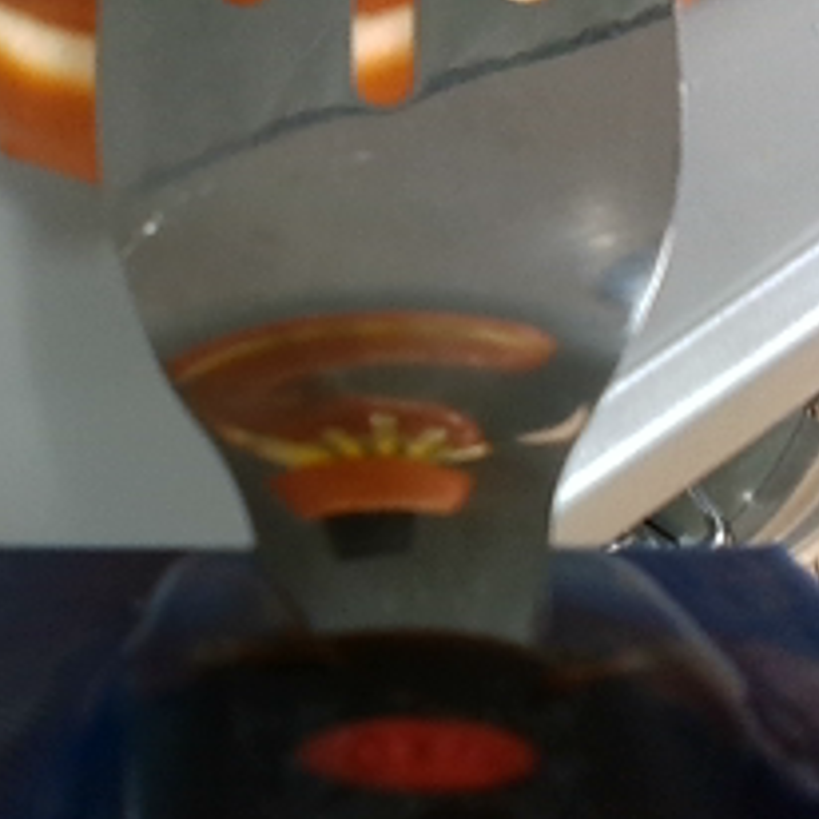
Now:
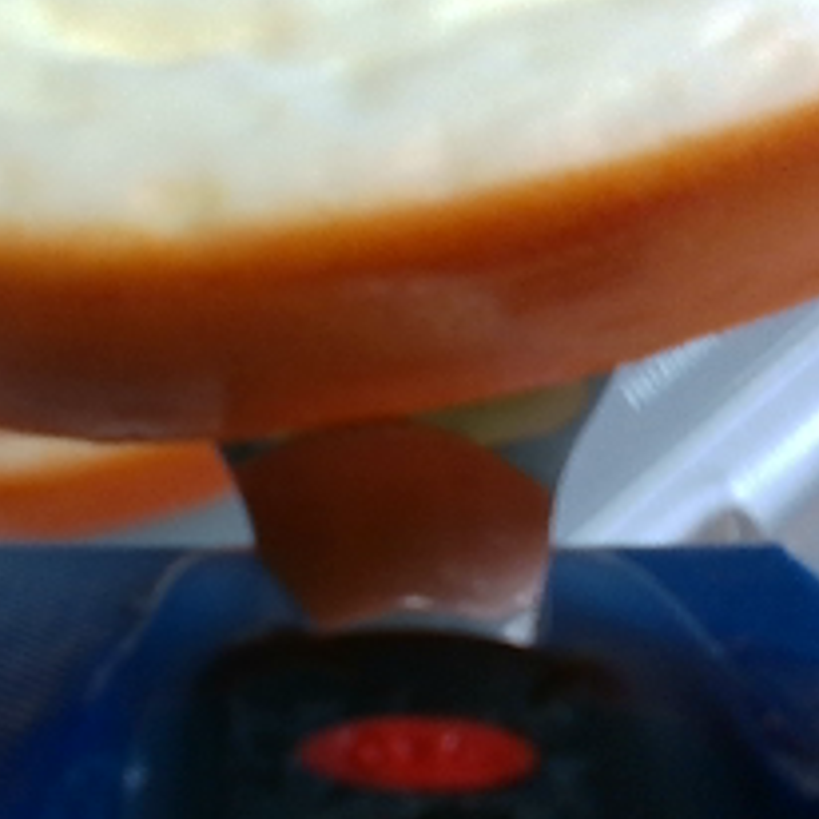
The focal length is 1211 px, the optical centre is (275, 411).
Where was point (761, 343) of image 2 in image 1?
out of view
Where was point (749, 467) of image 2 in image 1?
out of view
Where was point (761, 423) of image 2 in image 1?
out of view
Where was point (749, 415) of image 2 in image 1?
out of view
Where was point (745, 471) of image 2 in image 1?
out of view
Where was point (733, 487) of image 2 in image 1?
out of view
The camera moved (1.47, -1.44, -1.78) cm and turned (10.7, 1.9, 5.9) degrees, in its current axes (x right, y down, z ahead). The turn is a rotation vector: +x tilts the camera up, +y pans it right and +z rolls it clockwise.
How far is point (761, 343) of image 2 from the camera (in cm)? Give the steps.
In image 1: out of view, so can't triangulate
Depth by eye ≈ 18.7 cm
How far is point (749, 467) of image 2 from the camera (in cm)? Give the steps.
In image 1: out of view, so can't triangulate
Depth by eye ≈ 18.3 cm
